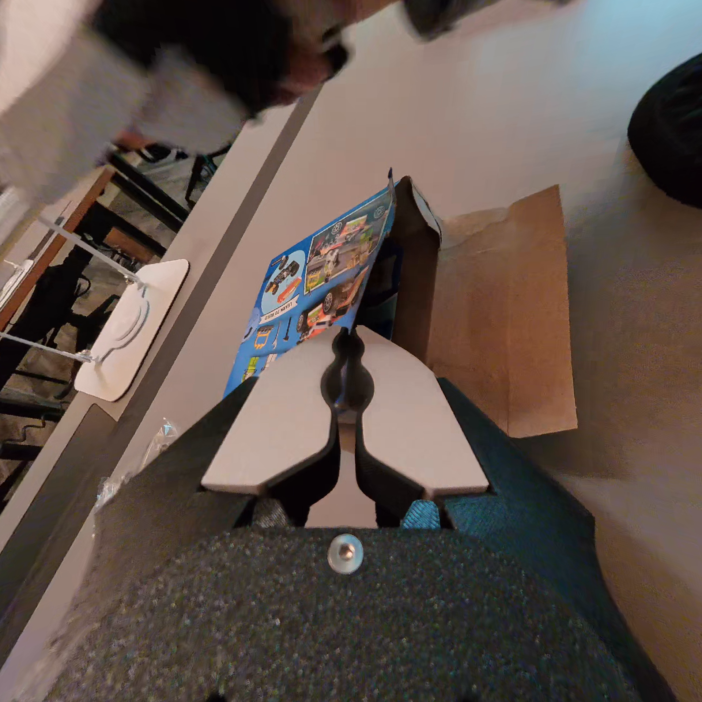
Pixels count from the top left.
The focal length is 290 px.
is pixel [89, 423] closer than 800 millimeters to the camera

Yes

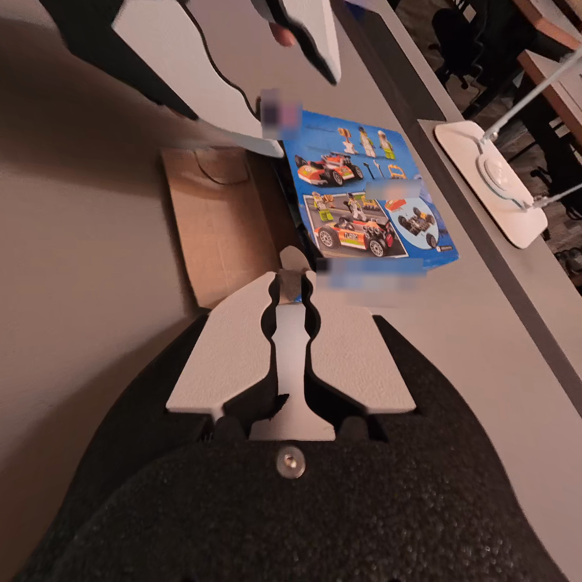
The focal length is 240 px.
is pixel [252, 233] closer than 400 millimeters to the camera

Yes

